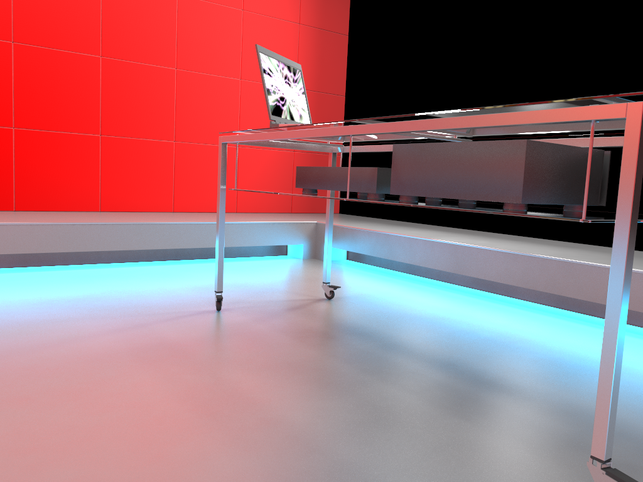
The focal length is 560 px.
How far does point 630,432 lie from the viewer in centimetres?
124

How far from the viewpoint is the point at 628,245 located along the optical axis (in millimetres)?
907

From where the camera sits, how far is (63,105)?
11.4 ft

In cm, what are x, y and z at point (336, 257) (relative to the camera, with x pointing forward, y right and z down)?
(374, 10, 11)

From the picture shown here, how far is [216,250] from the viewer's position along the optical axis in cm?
216

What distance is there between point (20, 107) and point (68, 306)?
5.97 feet

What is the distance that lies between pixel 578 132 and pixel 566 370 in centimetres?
70

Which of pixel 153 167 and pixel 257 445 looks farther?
pixel 153 167

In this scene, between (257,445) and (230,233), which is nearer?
(257,445)

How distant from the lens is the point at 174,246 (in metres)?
3.18

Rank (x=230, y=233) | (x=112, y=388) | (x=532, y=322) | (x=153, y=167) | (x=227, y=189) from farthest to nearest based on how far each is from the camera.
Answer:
1. (x=227, y=189)
2. (x=153, y=167)
3. (x=230, y=233)
4. (x=532, y=322)
5. (x=112, y=388)

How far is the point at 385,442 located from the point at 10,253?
229 cm

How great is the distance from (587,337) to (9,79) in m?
3.36

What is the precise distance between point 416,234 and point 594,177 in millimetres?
1767

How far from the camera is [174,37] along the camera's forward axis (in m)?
3.84

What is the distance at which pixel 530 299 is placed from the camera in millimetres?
2662

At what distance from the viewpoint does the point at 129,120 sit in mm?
3726

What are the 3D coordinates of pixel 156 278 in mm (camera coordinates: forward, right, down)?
(2772, -824, 189)

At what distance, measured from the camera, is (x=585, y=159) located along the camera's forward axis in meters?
1.37

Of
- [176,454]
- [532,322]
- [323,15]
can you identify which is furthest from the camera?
[323,15]

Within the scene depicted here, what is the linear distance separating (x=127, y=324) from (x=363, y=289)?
1.22m

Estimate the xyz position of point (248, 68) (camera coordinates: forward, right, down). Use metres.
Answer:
(4.19, -0.55, -1.30)

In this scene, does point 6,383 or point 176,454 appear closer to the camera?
point 176,454
